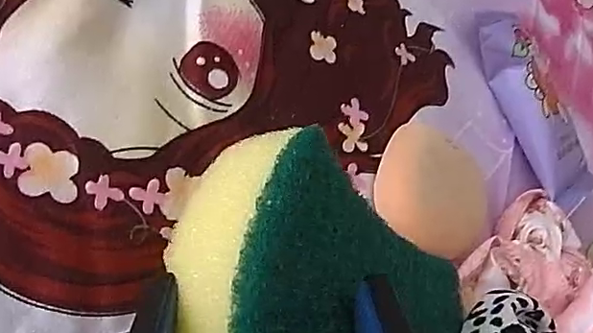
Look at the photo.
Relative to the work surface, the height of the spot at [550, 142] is 1.9 cm.
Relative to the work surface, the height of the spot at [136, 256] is 0.0 cm.
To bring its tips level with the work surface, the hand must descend 3.5 cm.
